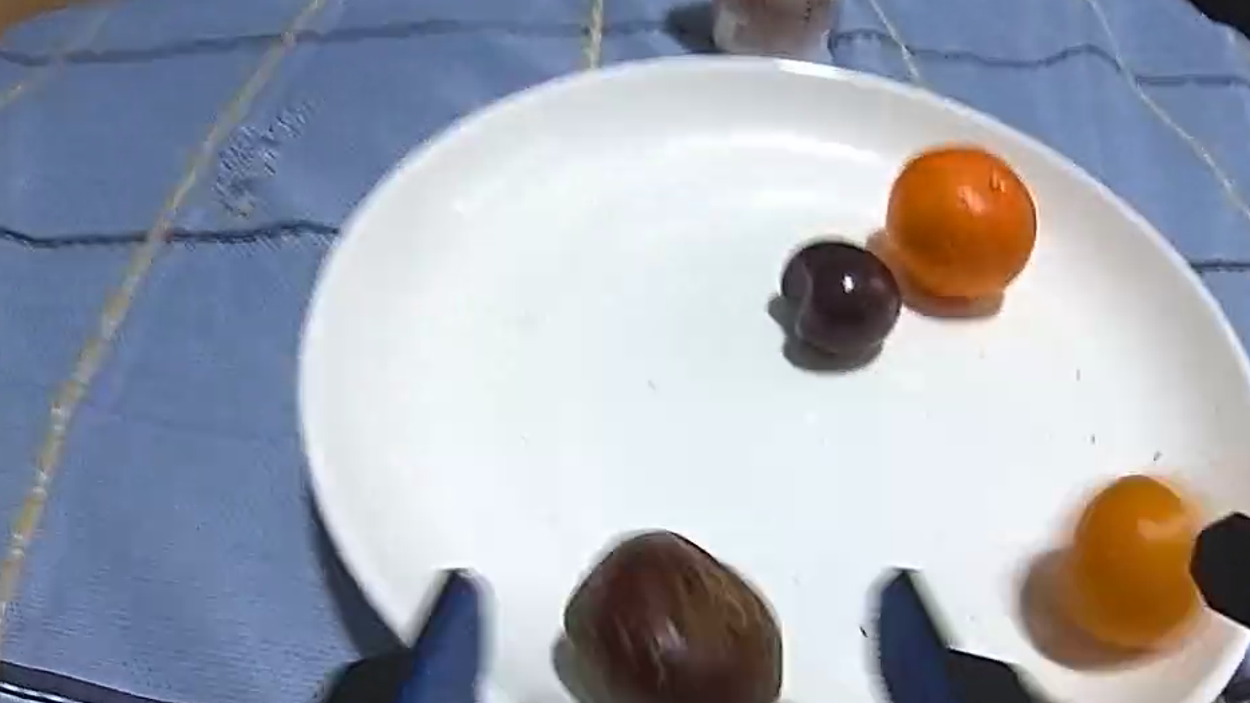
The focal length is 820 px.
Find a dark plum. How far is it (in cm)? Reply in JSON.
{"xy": [837, 296], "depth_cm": 21.0}
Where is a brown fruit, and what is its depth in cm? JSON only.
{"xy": [671, 660], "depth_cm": 13.2}
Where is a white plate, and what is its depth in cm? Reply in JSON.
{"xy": [553, 360], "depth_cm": 21.7}
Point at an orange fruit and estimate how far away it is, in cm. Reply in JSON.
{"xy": [1132, 557], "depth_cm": 14.7}
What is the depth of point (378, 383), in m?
0.18
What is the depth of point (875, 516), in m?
0.19
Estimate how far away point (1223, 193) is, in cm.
32.8
